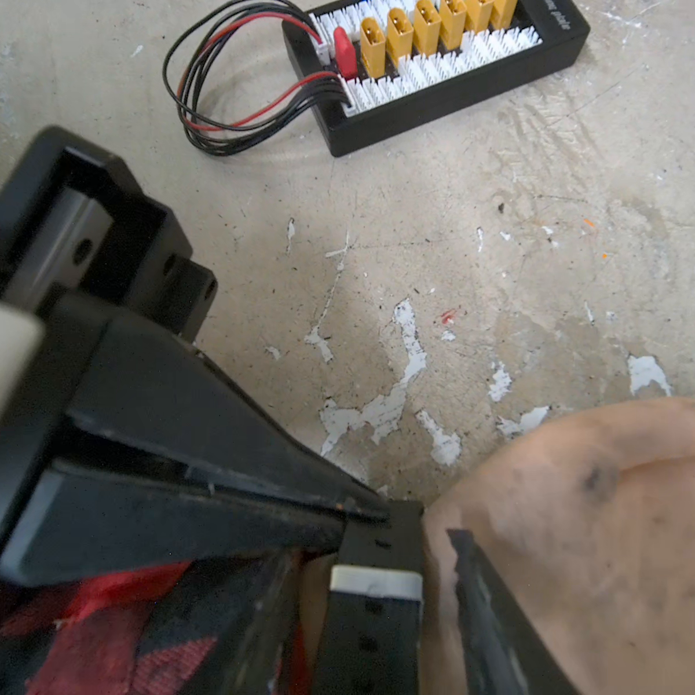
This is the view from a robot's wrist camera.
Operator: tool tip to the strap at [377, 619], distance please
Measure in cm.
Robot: 1.1 cm.
